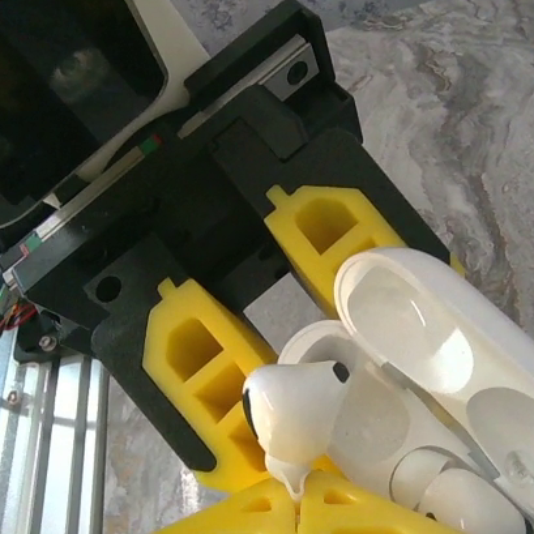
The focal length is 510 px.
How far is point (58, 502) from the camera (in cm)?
36.7
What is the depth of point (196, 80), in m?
0.112
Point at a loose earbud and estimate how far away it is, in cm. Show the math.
Position in the image: (297, 408)
Edge pixels: (295, 364), (295, 500)
Apparent span = 500 − 364 = 136 px
Physical span ≈ 2.2 cm
Depth = focal length × physical span ÷ apparent span = 510 × 2.2 ÷ 136 = 8.2 cm
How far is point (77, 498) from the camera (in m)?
0.365
